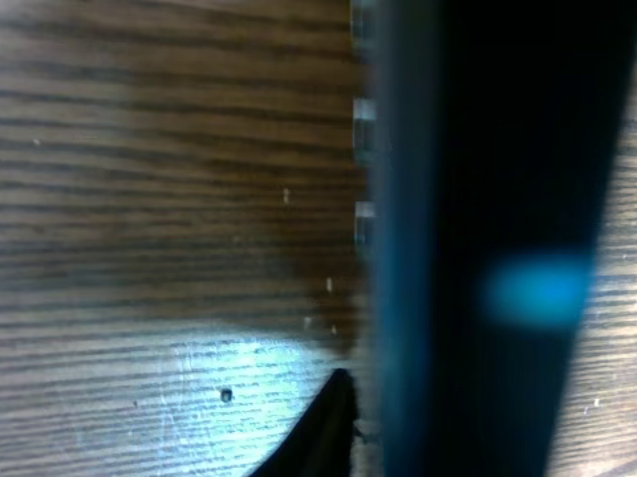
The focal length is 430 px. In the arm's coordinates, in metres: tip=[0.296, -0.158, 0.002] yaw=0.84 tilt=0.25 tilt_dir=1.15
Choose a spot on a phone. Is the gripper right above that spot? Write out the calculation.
Phone: at (490, 199)
Spot straight below the gripper: (367, 355)
Offset right in the picture ≈ 0.028 m
Offset up in the picture ≈ 0.039 m
Picture right, in the arm's axes = (cos(yaw), sin(yaw)) = (cos(0.84), sin(0.84)) = (0.667, 0.745)
Picture up, in the arm's axes = (-sin(yaw), cos(yaw)) = (-0.745, 0.667)
Move = offset right * picture right + offset up * picture up = 0.028 * (0.667, 0.745) + 0.039 * (-0.745, 0.667) = (-0.010, 0.047) m
New position = tip + move = (0.296, -0.158) + (-0.010, 0.047) = (0.286, -0.111) m
Length of the move = sqrt((-0.010)^2 + 0.047^2) = 0.048 m
Lined up (within 0.02 m)? 0.048 >= 0.02, so no
